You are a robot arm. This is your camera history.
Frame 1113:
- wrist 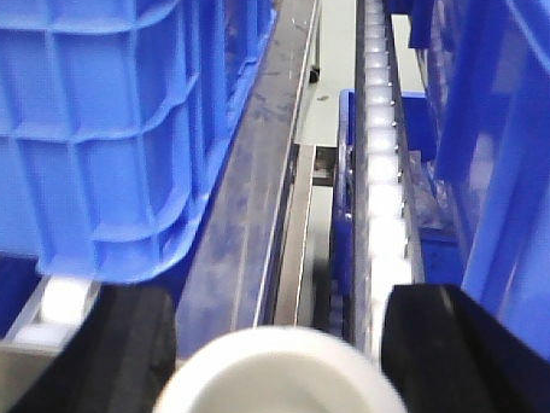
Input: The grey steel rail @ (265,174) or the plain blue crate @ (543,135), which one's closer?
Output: The plain blue crate
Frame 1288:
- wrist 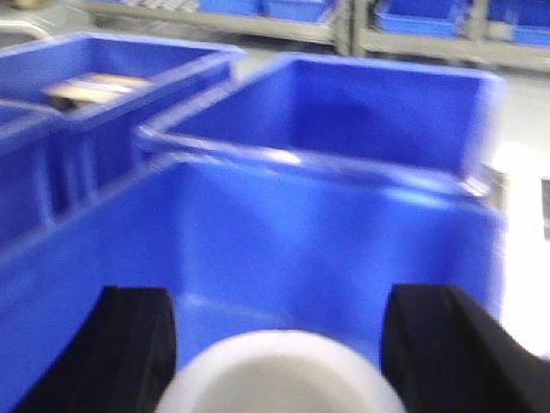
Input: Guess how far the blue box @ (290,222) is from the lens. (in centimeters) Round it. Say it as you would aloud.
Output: Fifty-six centimetres
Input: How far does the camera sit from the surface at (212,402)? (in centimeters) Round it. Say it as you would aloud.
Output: Eleven centimetres
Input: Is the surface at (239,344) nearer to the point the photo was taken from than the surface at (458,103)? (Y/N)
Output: Y
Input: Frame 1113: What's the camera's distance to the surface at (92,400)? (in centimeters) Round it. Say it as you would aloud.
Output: Eight centimetres
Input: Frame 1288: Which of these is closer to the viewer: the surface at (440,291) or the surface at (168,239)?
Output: The surface at (440,291)
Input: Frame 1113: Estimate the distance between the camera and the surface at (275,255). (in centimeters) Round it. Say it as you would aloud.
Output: Thirty-two centimetres
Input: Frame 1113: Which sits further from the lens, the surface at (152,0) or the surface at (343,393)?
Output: The surface at (152,0)
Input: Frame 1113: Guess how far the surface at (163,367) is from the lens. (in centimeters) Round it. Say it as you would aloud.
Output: Ten centimetres
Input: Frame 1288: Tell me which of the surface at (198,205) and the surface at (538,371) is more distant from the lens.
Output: The surface at (198,205)
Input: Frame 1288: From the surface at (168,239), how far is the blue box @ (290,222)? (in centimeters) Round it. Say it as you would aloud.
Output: Twelve centimetres
